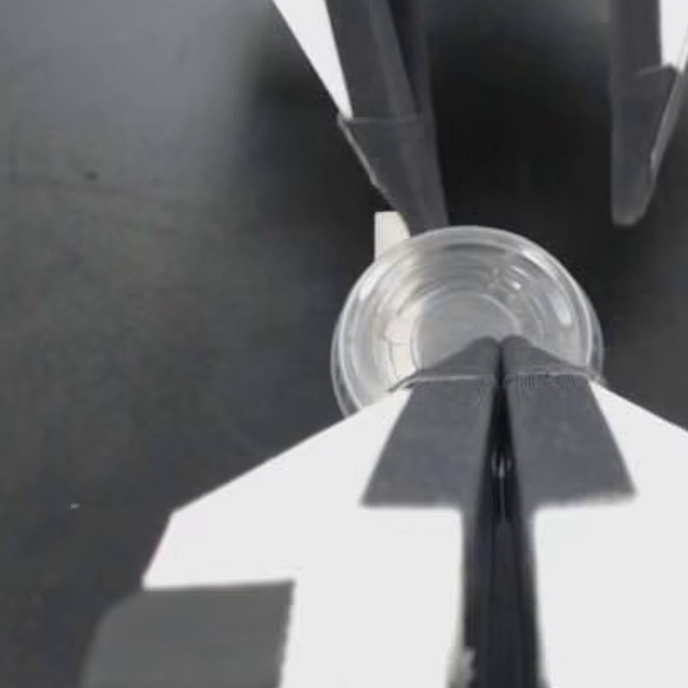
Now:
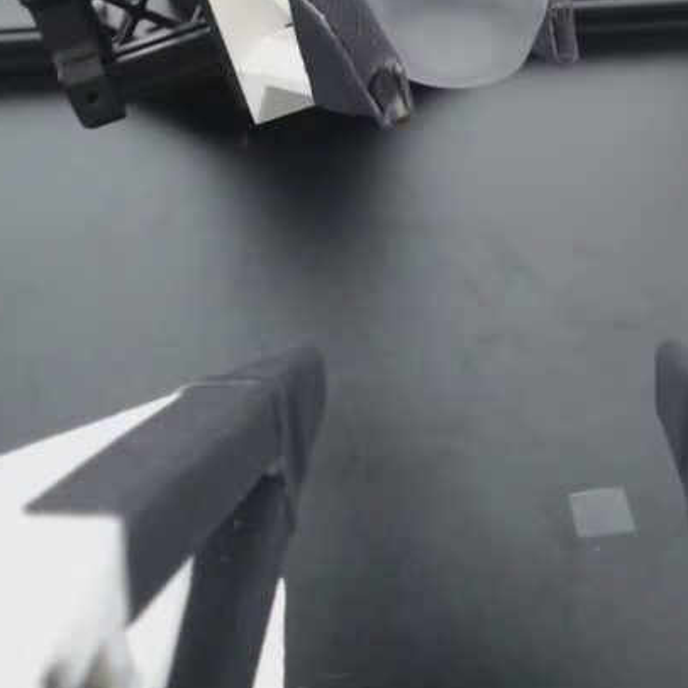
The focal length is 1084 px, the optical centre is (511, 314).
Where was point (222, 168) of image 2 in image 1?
out of view
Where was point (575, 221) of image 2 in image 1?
out of view
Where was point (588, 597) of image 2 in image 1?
out of view
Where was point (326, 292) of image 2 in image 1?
out of view
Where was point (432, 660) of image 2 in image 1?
[628, 344]
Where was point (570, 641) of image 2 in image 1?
out of view
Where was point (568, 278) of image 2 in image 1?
out of view
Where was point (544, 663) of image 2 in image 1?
out of view
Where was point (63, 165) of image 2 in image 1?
out of view
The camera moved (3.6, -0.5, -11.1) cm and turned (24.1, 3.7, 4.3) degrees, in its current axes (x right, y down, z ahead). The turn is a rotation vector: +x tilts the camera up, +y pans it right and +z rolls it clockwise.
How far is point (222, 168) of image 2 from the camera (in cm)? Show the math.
Match in image 1: out of view, so can't triangulate
Depth by eye ≈ 49.9 cm
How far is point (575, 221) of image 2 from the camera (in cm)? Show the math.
Match in image 1: out of view, so can't triangulate
Depth by eye ≈ 46.9 cm
